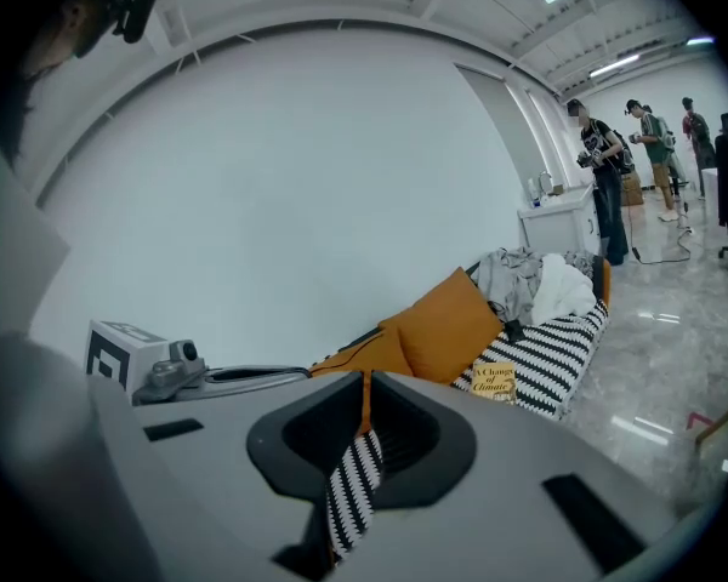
**Question:** depth of the book @ [495, 382]
**Answer:** 541 mm

**Question:** i need the depth for the point at [318, 167]
**Answer:** 714 mm

**Question:** Which one's nearer, the point at [416, 285] or the point at [464, 361]?
**Answer:** the point at [464, 361]

**Question:** Estimate how far from the lens the point at [470, 147] is.
**Answer:** 931 mm

**Question:** Looking at this photo, what's the depth of the point at [354, 181]?
**Answer:** 764 mm

**Question:** Roughly how far is the book @ [495, 382] from the point at [416, 285] in the actual scene?
**Answer:** 551 mm

**Question:** I'd like the distance from the camera to the point at [394, 233].
**Answer:** 839 mm

**Question:** I want to know how far the point at [387, 287] is from the camera.
**Answer:** 853 mm

